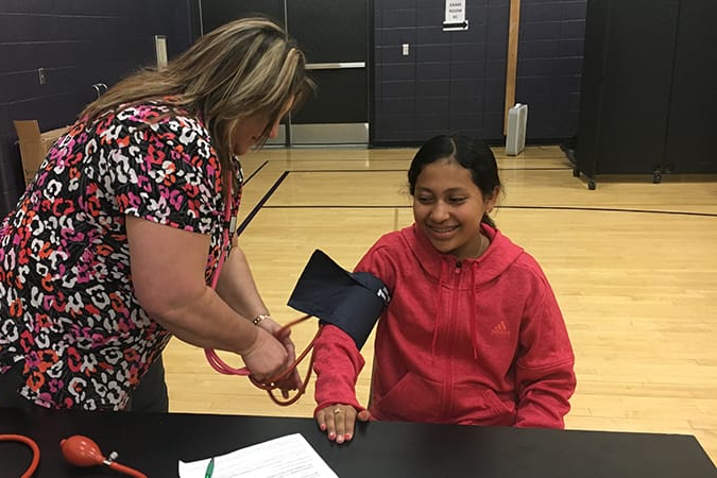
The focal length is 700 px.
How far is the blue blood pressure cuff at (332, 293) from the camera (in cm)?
148.2
